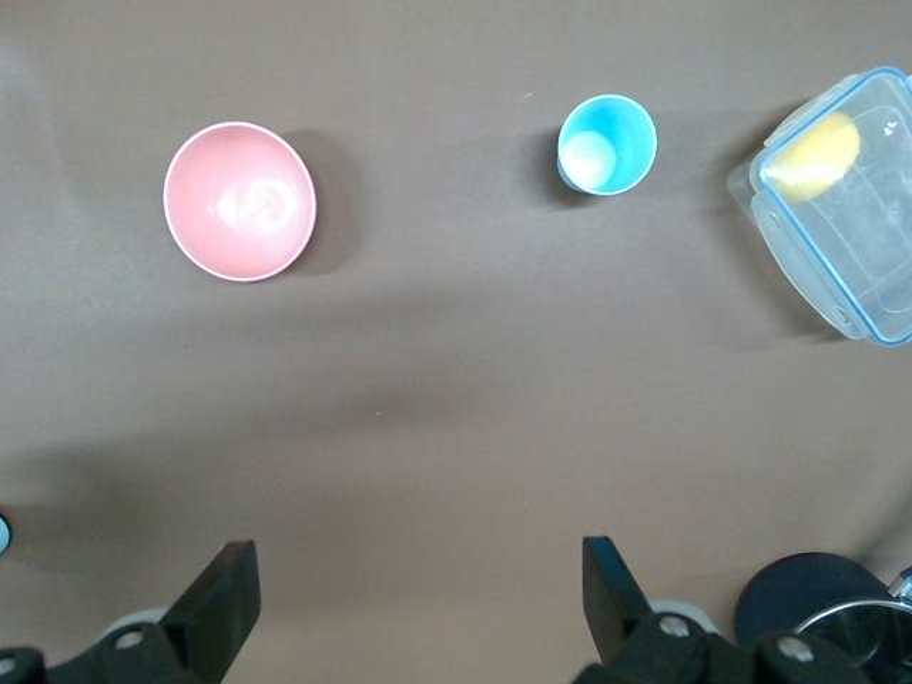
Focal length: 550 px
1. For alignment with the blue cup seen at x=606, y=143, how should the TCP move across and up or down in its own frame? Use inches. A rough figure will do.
Move the gripper 6 in right and 8 in up.
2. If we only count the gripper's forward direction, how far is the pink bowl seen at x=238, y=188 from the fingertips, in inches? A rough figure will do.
About 15 in, forward only.
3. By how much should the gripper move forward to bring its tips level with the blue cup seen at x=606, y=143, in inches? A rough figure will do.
14 in along the approach axis.
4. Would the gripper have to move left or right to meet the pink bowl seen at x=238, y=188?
Left!
